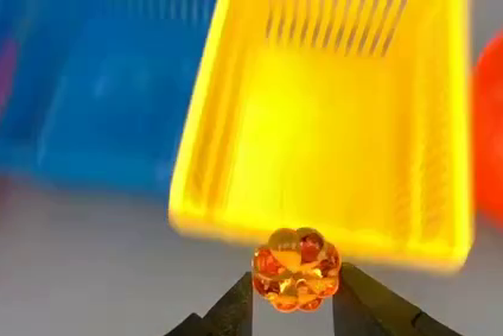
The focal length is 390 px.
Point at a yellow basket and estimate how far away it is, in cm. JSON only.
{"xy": [325, 140], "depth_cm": 21.9}
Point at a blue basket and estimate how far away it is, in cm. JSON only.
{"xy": [64, 111], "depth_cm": 22.9}
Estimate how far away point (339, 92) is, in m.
0.230
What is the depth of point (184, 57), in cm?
24.1
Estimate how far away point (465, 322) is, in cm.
18.6
